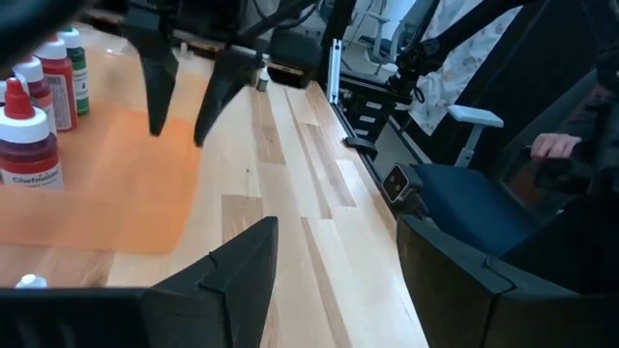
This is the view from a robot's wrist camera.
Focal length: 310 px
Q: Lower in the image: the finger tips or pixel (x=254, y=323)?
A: Pixel (x=254, y=323) is lower in the image.
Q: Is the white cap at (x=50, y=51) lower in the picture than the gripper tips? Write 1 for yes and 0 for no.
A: 0.
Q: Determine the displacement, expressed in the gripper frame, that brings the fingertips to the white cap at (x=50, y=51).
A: It's 26 centimetres to the left, 7 centimetres up and 22 centimetres forward.
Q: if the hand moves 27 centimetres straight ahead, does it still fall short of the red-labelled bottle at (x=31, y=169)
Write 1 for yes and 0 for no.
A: 0
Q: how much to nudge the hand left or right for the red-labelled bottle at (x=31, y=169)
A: 22 centimetres to the left.
